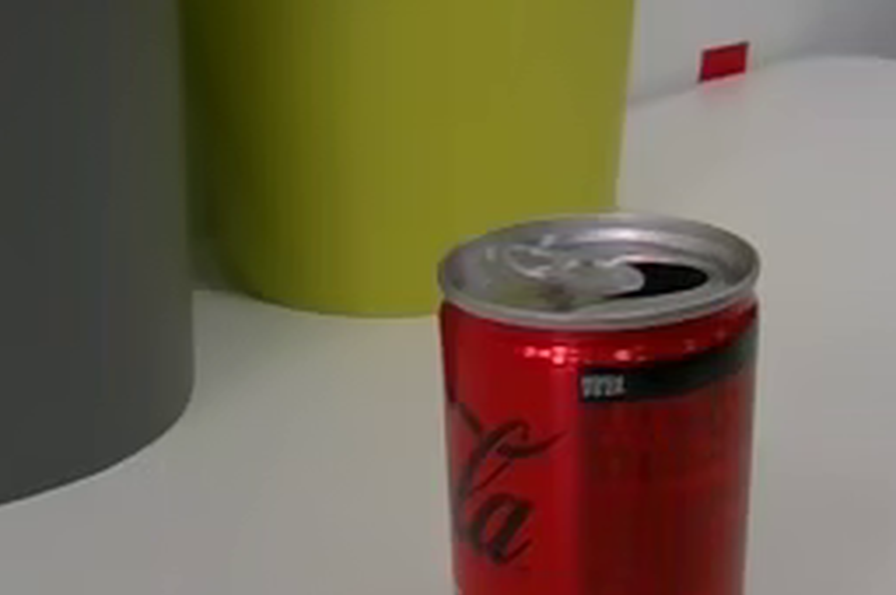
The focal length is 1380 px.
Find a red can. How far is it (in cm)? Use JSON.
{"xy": [596, 414], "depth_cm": 21.1}
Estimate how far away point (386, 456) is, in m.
0.409
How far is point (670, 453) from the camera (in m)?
0.215
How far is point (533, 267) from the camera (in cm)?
22.9
